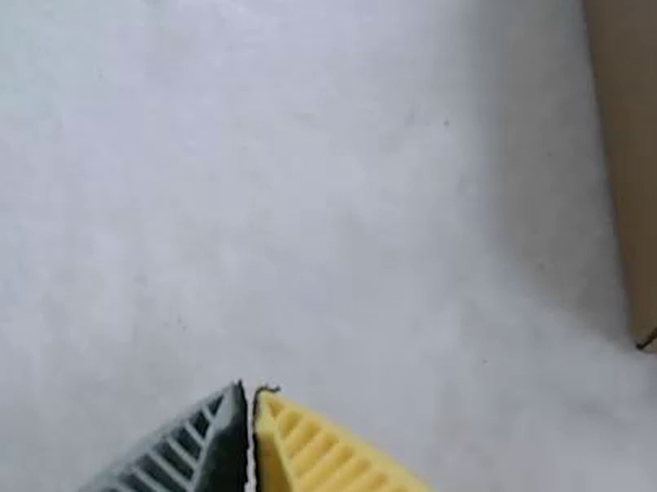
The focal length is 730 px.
1. From this vantage point, how far off is point column 98, row 424?
Point column 98, row 424 appears at a camera distance of 16.8 cm.
2. How do point column 38, row 375 and point column 372, row 230 compare, which is closer to the camera?
Between point column 38, row 375 and point column 372, row 230, the one more in the foreground is point column 38, row 375.
3. which is nearer, point column 292, row 12 or point column 362, row 256
Depth-wise, of point column 292, row 12 and point column 362, row 256, the nearer is point column 362, row 256.
4. In terms of distance from the camera, does point column 271, row 8 exceed point column 597, row 399?
Yes
5. What's the as-the-crow-flies distance from point column 292, row 12 to point column 98, row 424?
Straight-line distance, point column 292, row 12 to point column 98, row 424: 14.5 cm.
6. How far apart, point to point, are point column 362, row 256 and point column 372, row 230?
Point column 362, row 256 and point column 372, row 230 are 0.9 cm apart.
